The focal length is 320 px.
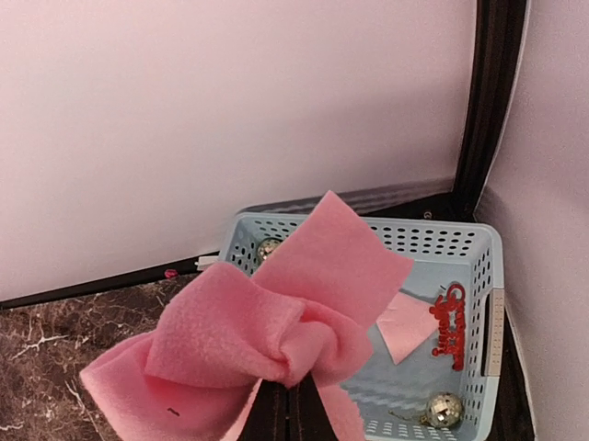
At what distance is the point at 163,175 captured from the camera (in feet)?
1.07

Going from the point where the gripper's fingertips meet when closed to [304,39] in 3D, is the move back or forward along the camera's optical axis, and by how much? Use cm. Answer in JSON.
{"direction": "forward", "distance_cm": 12.0}

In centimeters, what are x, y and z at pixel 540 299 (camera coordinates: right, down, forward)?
(26.4, 8.2, 24.6)

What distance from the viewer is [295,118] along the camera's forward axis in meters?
0.28

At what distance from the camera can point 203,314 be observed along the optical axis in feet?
0.25

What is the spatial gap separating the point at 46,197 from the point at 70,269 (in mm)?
231

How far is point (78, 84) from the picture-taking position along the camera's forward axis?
21.4cm

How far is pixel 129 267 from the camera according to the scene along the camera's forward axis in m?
0.51

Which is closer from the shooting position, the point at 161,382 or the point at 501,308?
the point at 161,382

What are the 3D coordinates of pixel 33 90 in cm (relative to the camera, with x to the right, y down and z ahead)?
(-22.8, -11.8, 20.4)

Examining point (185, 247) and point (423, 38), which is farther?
point (185, 247)

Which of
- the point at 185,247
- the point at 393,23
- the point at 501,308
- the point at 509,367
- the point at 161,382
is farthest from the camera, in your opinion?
the point at 185,247

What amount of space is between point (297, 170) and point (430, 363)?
0.26m

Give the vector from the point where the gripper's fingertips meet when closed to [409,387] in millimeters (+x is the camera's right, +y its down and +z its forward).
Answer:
(132, 127, 196)

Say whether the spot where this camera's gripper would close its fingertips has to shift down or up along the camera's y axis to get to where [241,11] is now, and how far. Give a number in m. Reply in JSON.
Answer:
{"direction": "up", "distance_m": 0.202}

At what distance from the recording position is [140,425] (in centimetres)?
6.4

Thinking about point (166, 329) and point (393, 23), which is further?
point (393, 23)

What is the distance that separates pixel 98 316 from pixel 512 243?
631 mm

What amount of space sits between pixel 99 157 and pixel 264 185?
0.616 ft

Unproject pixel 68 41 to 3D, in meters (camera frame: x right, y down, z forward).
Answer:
(-0.171, -0.141, 0.179)

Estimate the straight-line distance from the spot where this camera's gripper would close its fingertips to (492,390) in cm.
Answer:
21.9

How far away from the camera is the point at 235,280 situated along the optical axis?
0.275 ft

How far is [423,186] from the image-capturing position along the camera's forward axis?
1.266 ft

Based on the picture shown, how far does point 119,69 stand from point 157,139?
84 millimetres

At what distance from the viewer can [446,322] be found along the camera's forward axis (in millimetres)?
304

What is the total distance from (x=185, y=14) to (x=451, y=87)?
0.24m

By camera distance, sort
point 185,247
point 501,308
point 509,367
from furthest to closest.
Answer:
point 185,247, point 509,367, point 501,308
